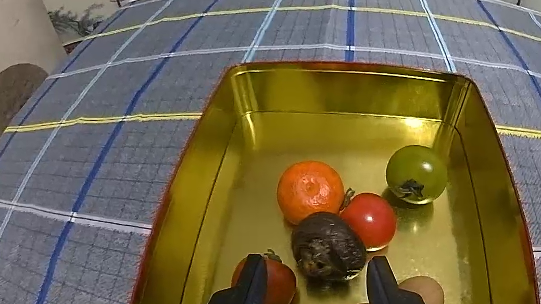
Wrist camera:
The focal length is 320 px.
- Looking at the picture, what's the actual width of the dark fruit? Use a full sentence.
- A grasp on the dark fruit requires a jaw opening of about 0.033 m.
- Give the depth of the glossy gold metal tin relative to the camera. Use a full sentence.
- The distance from the camera to the glossy gold metal tin comes out to 0.162 m.
